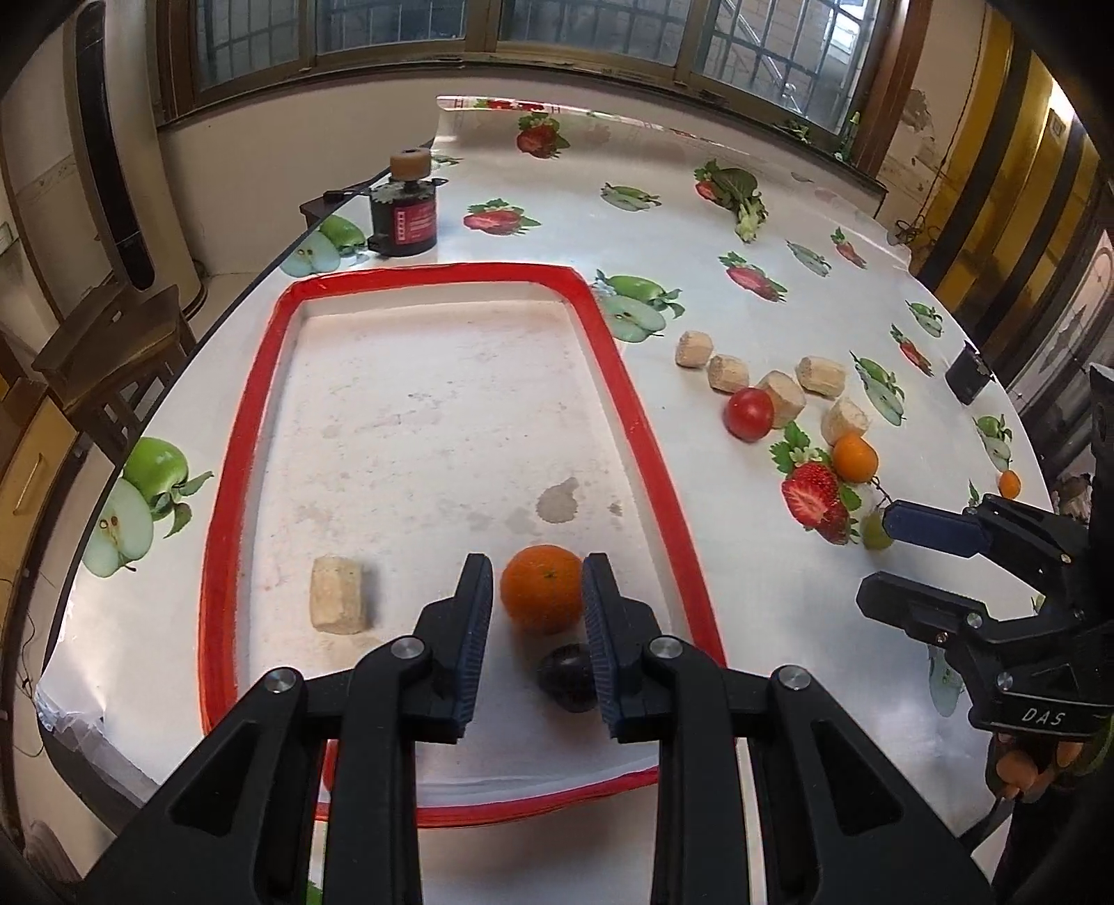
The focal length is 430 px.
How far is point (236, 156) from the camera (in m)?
1.045
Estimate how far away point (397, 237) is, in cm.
31.3
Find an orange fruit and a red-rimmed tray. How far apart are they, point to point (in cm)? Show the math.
Orange fruit: at (539, 585), depth ≈ 15.5 cm
Red-rimmed tray: at (226, 551), depth ≈ 15.2 cm
Gap in the image plane ≈ 13.9 cm
Depth gap = 15.5 - 15.2 = 0.3 cm
Straight-line distance = √(gap in the image plane² + depth gap²) = √(13.9² + 0.3²) = 13.9 cm
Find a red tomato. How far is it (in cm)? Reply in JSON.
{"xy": [748, 413], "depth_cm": 23.6}
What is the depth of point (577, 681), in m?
0.142
